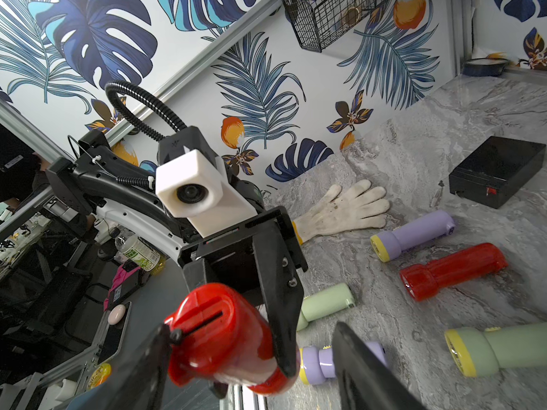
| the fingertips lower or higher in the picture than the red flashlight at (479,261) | lower |
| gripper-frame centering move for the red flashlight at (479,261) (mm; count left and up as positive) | (-307, -119) |
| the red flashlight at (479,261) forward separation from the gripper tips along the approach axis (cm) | 19 |
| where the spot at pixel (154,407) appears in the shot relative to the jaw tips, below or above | below |
